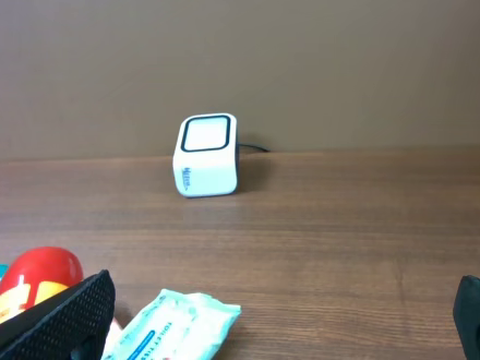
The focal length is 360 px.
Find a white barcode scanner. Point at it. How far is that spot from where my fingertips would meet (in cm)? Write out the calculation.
Where the fingertips would meet: pixel (283, 292), depth ≈ 9.5 cm
White barcode scanner: pixel (204, 163), depth ≈ 49.9 cm
Forward = object depth - fingertip depth = 49.9 - 9.5 = 40.4 cm
Right of the fingertips ≈ -11.3 cm
Down from the fingertips ≈ -3.4 cm
Total distance = sqrt(forward^2 + right^2 + down^2) = sqrt(40.4^2 + (-11.3)^2 + (-3.4)^2) = 42.1 cm
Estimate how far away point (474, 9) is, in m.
0.511
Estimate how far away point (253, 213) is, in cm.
47.0
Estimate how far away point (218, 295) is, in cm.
34.4
